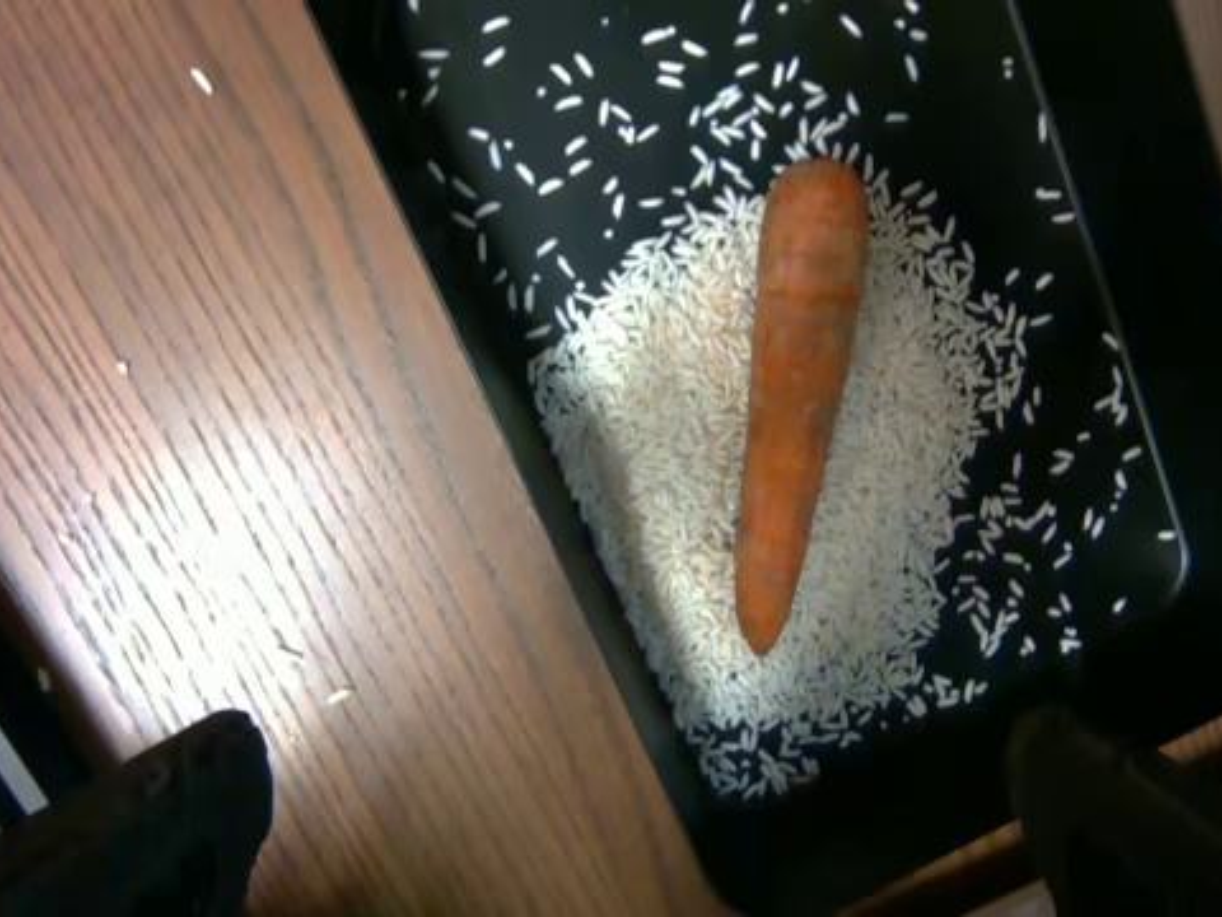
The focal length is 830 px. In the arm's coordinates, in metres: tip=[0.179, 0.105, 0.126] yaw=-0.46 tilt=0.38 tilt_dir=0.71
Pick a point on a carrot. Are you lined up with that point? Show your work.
Carrot: pixel (813, 240)
Spot straight below the gripper: (555, 529)
Error right in the image ≈ 0.060 m
Error up in the image ≈ 0.075 m
Image right, in the arm's axes = (cos(yaw), sin(yaw)) = (cos(-0.46), sin(-0.46)) = (0.896, -0.444)
Image up, in the arm's axes = (-sin(yaw), cos(yaw)) = (0.444, 0.896)
Move = error right × image right + error up × image up = 0.060 × (0.896, -0.444) + 0.075 × (0.444, 0.896) = (0.087, 0.041) m
New position = tip + move = (0.179, 0.105) + (0.087, 0.041) = (0.266, 0.146) m
Length of the move = √(0.087² + 0.041²) = 0.096 m
Lined up (within 0.02 m)? 0.096 ≥ 0.02, so no
